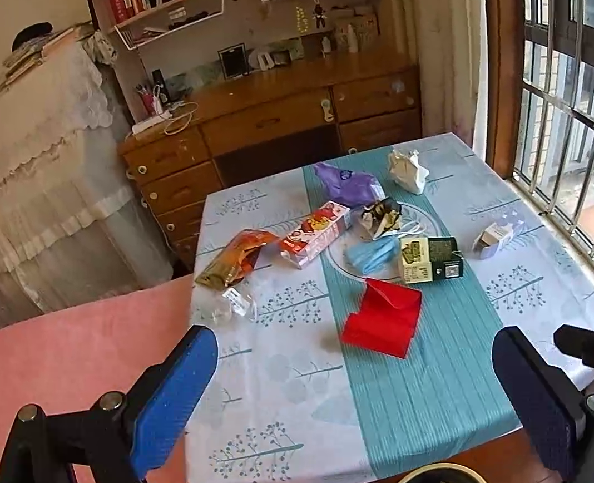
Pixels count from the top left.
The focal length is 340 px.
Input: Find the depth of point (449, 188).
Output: about 641 mm
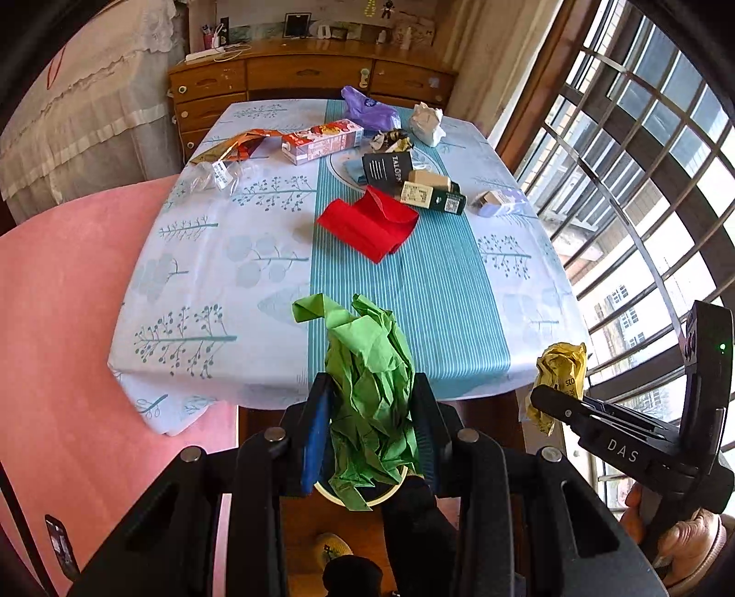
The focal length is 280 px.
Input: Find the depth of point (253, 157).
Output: about 403 mm
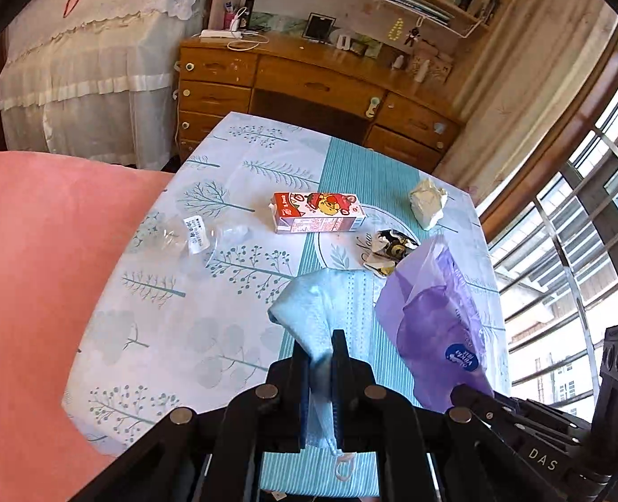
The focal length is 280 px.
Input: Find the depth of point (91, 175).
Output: about 534 mm
